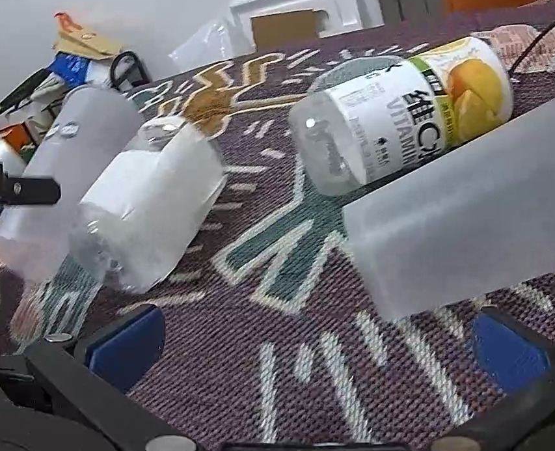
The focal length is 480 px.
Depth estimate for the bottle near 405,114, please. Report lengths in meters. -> I'd say 0.256 m.
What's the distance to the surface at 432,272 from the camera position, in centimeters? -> Roughly 19.2 cm from the viewpoint.
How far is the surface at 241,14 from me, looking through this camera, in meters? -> I'd say 1.680 m.
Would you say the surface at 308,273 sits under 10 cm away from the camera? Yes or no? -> no
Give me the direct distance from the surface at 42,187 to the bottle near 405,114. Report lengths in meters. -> About 0.220 m, straight-line.
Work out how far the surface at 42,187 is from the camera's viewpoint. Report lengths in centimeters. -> Around 27.4 cm.
